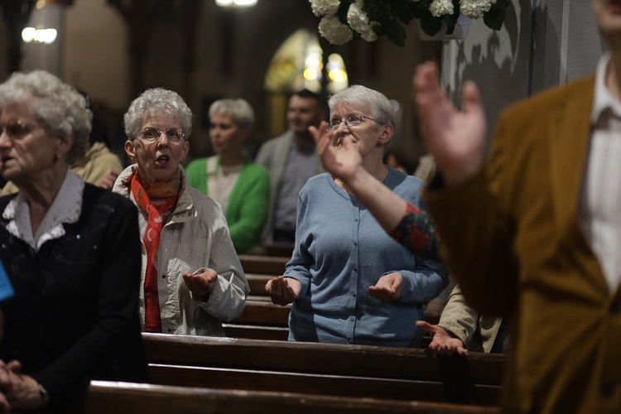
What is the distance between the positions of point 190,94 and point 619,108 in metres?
17.1

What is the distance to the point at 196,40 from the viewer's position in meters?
18.8

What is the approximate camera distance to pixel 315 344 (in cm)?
321

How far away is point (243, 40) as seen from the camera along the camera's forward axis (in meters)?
19.8

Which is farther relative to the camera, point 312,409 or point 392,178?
point 392,178

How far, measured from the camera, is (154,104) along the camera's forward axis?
3.62 metres

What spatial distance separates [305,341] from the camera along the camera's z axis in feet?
11.6

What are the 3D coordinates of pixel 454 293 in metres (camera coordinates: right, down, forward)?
(0.60, 0.36, 3.59)

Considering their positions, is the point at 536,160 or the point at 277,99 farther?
the point at 277,99

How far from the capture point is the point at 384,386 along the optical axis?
124 inches

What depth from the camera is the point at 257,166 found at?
593 cm

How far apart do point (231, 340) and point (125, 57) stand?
15645 mm

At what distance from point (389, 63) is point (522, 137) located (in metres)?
17.4

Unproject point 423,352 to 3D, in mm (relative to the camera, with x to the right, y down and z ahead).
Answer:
(418, 538, 3197)

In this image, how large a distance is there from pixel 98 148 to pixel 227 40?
14.8 meters

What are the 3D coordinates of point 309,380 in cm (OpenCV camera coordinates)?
(0, 65, 322)

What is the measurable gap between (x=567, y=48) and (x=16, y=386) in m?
2.92

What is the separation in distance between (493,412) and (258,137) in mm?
18063

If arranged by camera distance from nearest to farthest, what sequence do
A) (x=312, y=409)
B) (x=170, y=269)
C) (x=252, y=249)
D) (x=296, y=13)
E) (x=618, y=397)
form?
(x=618, y=397)
(x=312, y=409)
(x=170, y=269)
(x=252, y=249)
(x=296, y=13)

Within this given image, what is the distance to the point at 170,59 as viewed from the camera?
18.8 metres

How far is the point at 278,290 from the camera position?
3398 mm

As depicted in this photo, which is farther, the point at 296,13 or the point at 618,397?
the point at 296,13

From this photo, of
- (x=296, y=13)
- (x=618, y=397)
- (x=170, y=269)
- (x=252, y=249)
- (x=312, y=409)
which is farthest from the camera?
(x=296, y=13)
